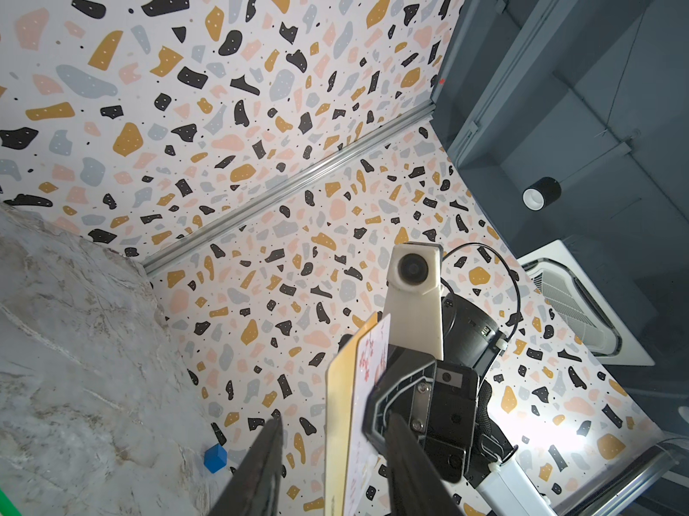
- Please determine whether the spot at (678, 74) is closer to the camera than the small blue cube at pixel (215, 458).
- nope
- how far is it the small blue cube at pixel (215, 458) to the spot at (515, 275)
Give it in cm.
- That's roughly 88.3 centimeters.
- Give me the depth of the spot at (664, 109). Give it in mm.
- Around 1908 millimeters.
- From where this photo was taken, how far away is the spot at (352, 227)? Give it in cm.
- 86.3 centimeters, roughly.
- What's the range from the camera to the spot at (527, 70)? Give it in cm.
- Its depth is about 217.8 centimeters.
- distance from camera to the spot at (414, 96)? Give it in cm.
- Roughly 87.0 centimeters.
